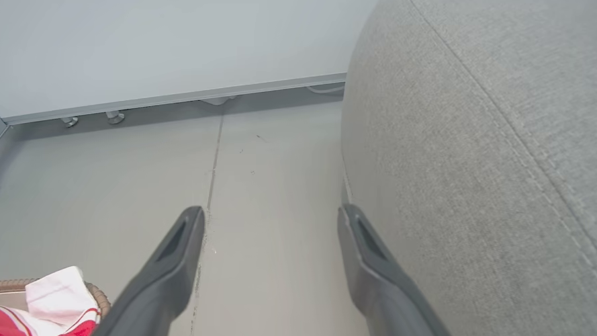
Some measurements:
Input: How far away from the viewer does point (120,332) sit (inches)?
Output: 2.4in.
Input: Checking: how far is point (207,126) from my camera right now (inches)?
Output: 27.6in.
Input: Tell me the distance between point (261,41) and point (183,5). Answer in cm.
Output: 15.2cm.
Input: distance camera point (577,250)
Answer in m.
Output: 0.130m.
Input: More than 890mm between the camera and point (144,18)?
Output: No.
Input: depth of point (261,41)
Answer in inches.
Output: 24.3in.
